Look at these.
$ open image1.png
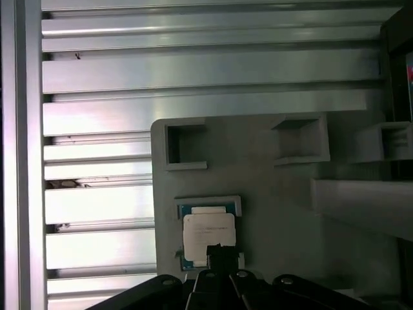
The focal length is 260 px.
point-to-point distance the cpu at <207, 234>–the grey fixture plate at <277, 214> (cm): 7
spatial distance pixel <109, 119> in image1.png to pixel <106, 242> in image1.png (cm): 11
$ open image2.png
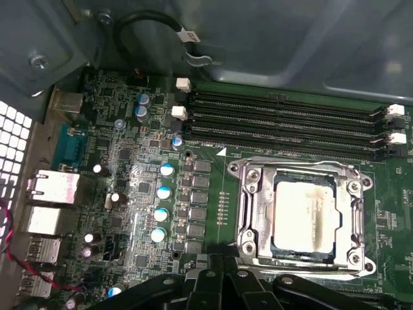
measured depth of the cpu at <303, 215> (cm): 17
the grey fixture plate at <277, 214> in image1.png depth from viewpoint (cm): 23
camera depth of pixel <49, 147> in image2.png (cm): 15
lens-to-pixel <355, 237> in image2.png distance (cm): 17
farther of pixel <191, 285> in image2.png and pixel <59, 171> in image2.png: pixel <59, 171> in image2.png
